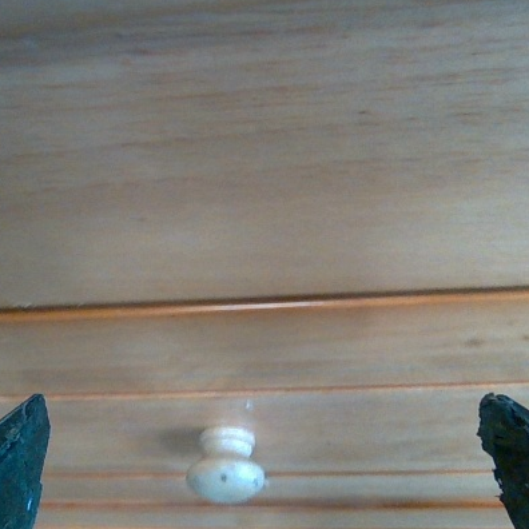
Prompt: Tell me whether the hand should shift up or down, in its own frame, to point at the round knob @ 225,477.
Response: down

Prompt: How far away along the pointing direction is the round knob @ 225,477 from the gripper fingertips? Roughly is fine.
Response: 4cm

